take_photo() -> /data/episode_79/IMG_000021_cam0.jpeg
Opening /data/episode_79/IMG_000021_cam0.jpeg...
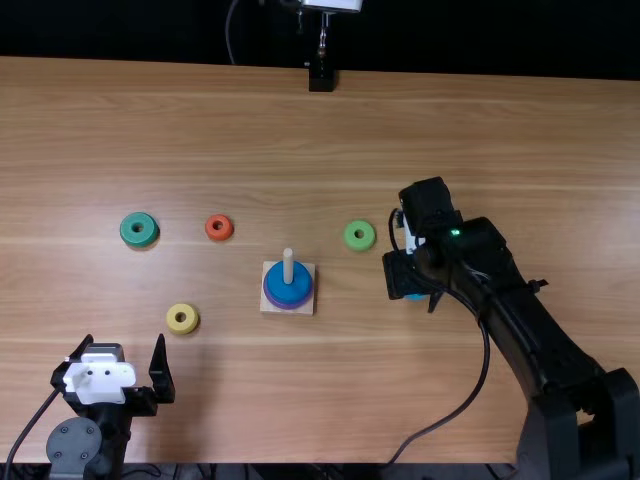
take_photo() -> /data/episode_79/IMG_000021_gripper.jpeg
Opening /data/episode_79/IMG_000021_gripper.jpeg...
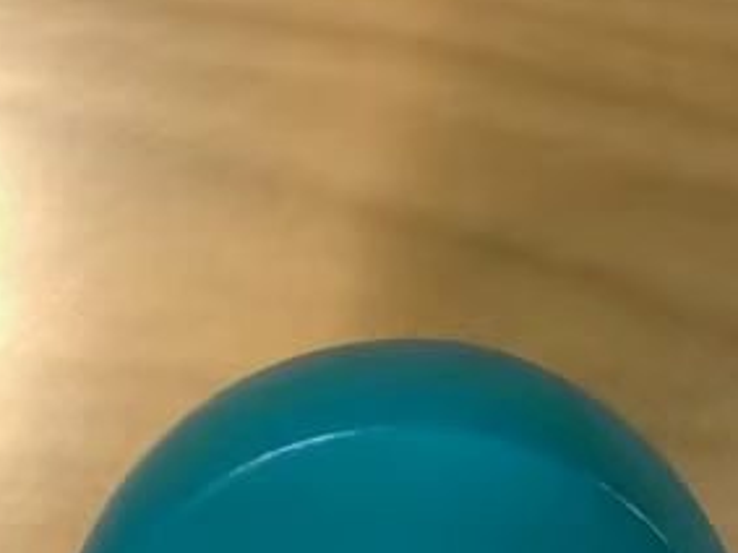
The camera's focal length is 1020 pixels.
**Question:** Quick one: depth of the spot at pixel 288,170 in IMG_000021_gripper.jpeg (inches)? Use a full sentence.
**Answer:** Relative to the camera, the spot at pixel 288,170 in IMG_000021_gripper.jpeg sits at a depth of 5.7 inches.

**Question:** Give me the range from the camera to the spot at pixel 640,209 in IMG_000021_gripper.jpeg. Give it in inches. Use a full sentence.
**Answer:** The spot at pixel 640,209 in IMG_000021_gripper.jpeg is at a depth of 5.7 inches.

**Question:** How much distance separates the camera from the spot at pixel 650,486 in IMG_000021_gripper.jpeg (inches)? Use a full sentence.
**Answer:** The estimated depth of the spot at pixel 650,486 in IMG_000021_gripper.jpeg from the camera is 3.3 inches.

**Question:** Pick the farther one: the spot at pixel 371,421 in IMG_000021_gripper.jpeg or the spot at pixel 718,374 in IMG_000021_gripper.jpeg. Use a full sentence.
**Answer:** Of the spot at pixel 371,421 in IMG_000021_gripper.jpeg and the spot at pixel 718,374 in IMG_000021_gripper.jpeg, the camera is farther from the spot at pixel 718,374 in IMG_000021_gripper.jpeg.

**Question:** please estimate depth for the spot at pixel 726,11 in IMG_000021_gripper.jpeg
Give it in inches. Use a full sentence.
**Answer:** The estimated depth of the spot at pixel 726,11 in IMG_000021_gripper.jpeg from the camera is 5.4 inches.

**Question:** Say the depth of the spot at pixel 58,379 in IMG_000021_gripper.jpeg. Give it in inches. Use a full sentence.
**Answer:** The spot at pixel 58,379 in IMG_000021_gripper.jpeg appears at a camera distance of 6.0 inches.

